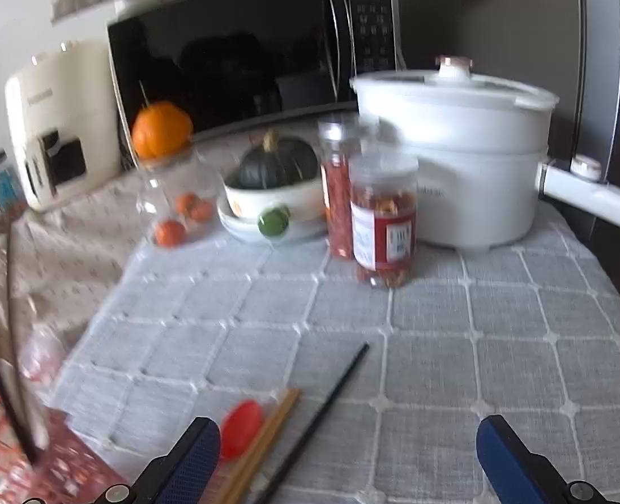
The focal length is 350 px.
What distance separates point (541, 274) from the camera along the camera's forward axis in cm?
30.4

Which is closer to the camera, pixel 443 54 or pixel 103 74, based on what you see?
pixel 103 74

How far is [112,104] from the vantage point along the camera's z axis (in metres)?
0.53

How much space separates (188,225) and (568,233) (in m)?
0.51

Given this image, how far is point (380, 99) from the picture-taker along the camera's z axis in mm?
309

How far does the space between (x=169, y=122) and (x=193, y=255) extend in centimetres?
17.3

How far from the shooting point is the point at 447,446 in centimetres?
18.2

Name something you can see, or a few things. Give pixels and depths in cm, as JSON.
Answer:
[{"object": "grey tablecloth", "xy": [490, 379], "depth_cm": 21.8}]

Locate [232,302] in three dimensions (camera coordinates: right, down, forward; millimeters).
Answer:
(-76, 48, 336)

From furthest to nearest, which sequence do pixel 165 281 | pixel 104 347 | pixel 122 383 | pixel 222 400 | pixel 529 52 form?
pixel 529 52 → pixel 165 281 → pixel 104 347 → pixel 122 383 → pixel 222 400

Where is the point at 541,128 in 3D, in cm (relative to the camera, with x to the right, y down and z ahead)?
(21.6, -13.4, 27.3)

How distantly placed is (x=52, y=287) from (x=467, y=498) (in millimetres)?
725

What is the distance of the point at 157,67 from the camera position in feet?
1.44

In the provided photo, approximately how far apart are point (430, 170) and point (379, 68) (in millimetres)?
322

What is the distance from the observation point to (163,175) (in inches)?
16.72

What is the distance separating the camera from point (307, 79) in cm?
52.0

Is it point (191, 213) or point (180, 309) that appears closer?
point (180, 309)

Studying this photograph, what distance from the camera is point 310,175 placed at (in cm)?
40.5
